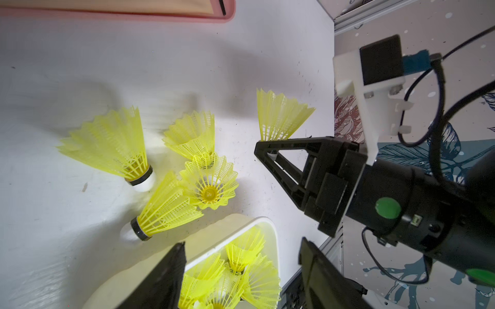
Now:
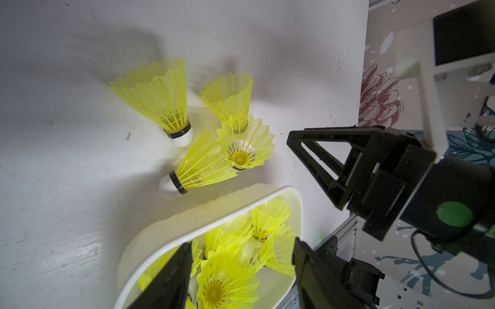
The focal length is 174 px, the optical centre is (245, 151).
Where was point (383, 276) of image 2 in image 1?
[365, 292]
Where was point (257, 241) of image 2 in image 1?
[233, 275]
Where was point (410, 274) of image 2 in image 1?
[396, 283]
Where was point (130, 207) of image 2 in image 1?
[88, 261]
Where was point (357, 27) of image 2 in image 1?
[324, 51]
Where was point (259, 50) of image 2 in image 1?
[226, 85]
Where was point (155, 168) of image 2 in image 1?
[117, 216]
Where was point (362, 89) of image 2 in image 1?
[336, 106]
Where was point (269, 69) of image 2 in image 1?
[237, 101]
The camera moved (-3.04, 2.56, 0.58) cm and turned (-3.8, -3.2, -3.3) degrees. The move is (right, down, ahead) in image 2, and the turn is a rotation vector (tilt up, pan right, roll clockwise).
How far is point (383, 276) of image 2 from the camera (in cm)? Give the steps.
Match in image 1: (365, 292)
Lens distortion: small, but non-square pixels can throw off triangulation
Depth by eye ≈ 38.0 cm
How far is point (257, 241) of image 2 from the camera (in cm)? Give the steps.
Match in image 1: (233, 275)
Lens distortion: small, but non-square pixels can throw off triangulation
Depth by eye ≈ 26.6 cm
